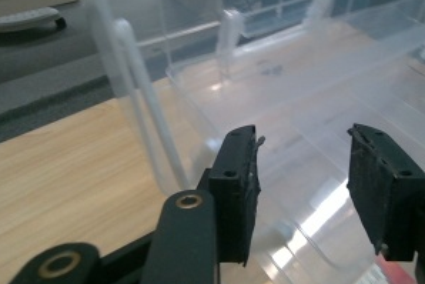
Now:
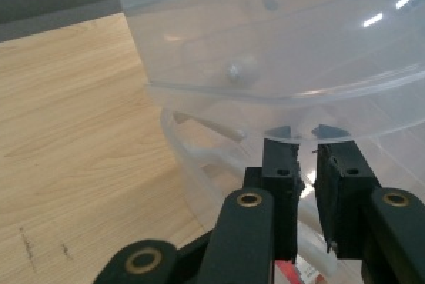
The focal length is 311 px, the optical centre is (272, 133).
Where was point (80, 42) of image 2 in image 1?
[107, 121]
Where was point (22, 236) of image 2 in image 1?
out of view
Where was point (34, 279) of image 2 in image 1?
out of view
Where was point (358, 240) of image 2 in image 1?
on the gripper
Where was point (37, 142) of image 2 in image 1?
[73, 233]
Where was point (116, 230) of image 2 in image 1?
out of view
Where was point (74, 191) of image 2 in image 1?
out of view
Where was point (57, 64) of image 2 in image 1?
[87, 148]
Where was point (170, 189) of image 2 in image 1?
hidden
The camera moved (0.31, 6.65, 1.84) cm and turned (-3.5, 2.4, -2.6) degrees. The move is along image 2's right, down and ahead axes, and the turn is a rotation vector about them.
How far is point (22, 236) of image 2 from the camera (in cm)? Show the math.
Same point in image 1: out of view, so can't triangulate
Depth ≈ 24.1 cm
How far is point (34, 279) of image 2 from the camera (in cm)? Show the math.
Same point in image 1: out of view, so can't triangulate
Depth ≈ 22.4 cm
